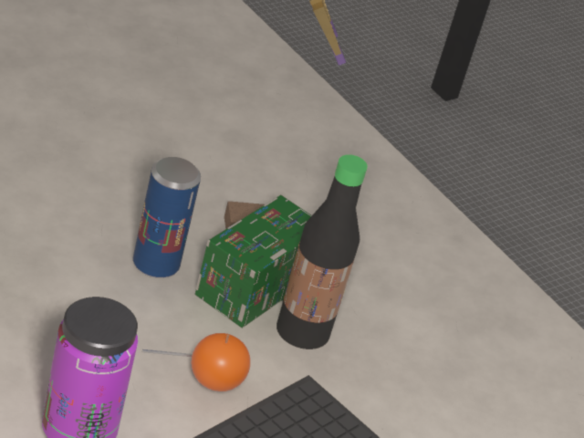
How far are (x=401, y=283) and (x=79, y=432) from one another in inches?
18.98

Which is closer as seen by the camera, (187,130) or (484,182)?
(187,130)

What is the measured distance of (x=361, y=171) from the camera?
178.7cm

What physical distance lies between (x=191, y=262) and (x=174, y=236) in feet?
0.259

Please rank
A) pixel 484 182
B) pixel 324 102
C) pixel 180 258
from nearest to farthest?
1. pixel 180 258
2. pixel 324 102
3. pixel 484 182

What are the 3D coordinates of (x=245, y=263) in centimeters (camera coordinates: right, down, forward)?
(-4.8, 4.6, 187.5)

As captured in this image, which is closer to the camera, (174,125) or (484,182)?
(174,125)

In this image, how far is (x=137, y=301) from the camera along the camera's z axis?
1913mm

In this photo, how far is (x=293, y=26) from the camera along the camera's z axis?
370.1cm

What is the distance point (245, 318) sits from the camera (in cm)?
190.9

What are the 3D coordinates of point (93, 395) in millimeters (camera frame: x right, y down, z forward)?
(-186, 165, 1671)

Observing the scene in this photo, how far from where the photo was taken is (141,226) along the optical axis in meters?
1.919

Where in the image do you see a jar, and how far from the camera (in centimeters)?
(90, 370), 165.0 centimeters

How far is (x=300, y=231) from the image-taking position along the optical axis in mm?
1937

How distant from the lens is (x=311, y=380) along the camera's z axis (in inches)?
73.05

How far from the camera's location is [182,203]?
188.0 centimetres

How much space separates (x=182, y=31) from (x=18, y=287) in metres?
0.566

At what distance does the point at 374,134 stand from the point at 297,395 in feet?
1.694

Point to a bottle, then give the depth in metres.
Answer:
[323, 261], 1.835 metres
